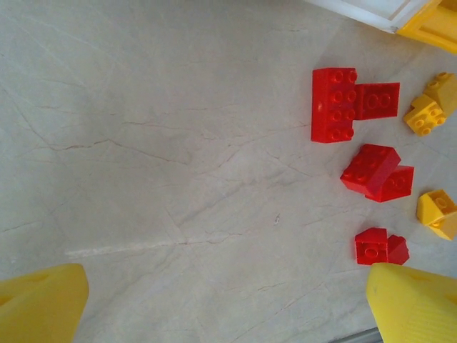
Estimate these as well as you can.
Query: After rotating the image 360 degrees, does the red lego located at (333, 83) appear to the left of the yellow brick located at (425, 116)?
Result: yes
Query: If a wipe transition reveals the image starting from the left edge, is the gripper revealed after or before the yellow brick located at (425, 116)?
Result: before
